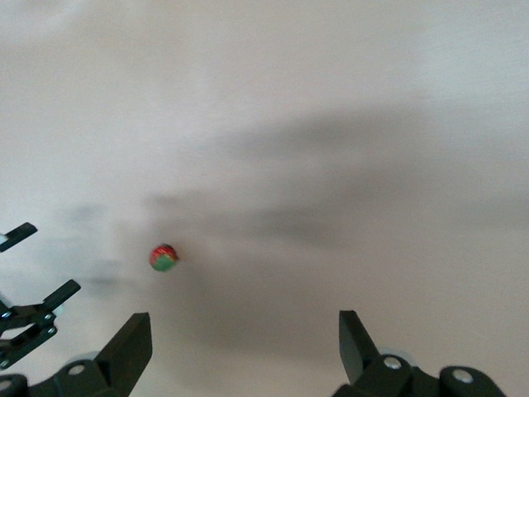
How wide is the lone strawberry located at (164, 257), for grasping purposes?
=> 38 mm
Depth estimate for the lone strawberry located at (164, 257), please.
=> 413 mm
